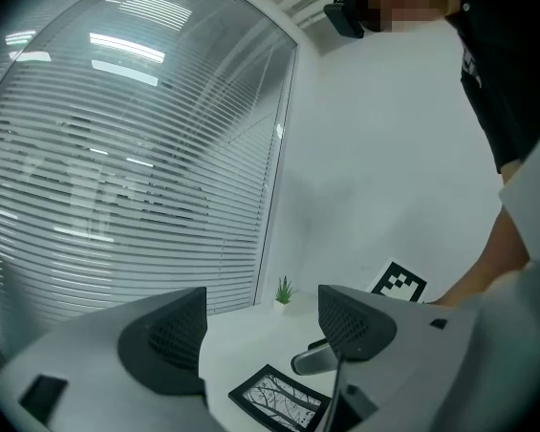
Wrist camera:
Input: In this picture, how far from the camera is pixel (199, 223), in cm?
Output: Roughly 39.8 centimeters from the viewpoint.
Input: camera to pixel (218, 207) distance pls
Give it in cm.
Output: Approximately 43.8 centimeters.
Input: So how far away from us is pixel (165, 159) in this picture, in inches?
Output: Maybe 12.6 inches.
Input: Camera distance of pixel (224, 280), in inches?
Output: About 17.8 inches from the camera.
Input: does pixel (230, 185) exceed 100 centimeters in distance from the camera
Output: no
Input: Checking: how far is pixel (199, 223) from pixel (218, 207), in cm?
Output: roughly 7.6 centimeters
